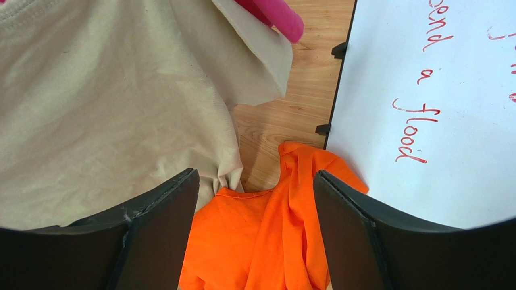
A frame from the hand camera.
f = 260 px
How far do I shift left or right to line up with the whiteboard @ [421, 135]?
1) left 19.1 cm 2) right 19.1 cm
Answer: 2)
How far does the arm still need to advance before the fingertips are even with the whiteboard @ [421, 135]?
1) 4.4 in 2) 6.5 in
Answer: 1)
